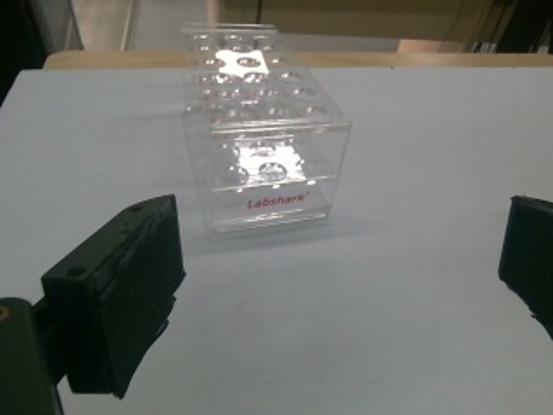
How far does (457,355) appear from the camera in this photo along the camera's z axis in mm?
188

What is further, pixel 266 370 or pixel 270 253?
pixel 270 253

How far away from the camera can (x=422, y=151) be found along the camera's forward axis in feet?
1.073

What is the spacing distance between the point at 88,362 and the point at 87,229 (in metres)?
0.183

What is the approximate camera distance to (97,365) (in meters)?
0.066

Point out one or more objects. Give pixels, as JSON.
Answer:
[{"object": "clear acrylic rack", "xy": [260, 130]}]

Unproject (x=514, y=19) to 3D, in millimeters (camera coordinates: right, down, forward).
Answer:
(896, -708, 1345)

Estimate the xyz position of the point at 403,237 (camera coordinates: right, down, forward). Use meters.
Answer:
(0.086, 0.020, 0.247)

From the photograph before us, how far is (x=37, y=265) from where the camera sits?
20.9 cm

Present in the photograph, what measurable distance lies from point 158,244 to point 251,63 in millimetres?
209

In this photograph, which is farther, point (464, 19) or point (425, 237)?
point (464, 19)

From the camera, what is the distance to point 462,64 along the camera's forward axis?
0.551 metres

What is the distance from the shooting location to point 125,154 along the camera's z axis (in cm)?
28.8

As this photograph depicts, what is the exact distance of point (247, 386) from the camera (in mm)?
170

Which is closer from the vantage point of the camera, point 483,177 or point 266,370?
point 266,370

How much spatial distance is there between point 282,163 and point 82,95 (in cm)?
22.7

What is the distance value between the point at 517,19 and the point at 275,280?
5.300 feet

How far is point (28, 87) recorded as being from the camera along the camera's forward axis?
1.149 feet
